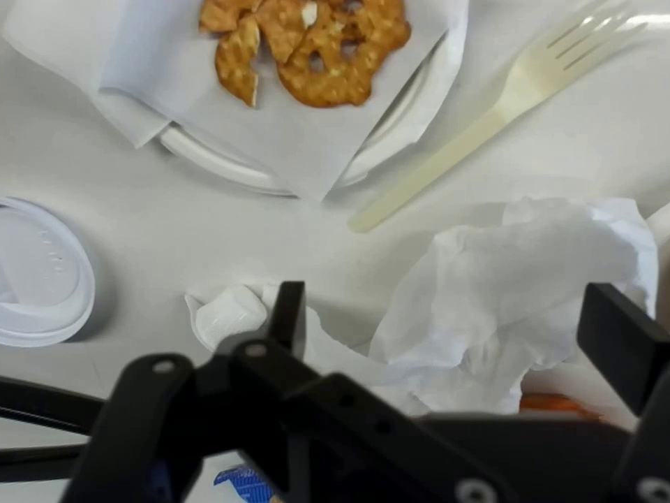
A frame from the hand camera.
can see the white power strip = nope
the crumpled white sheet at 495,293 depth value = 22 centimeters
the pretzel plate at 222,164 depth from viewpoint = 24 centimeters
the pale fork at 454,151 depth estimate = 23 centimeters
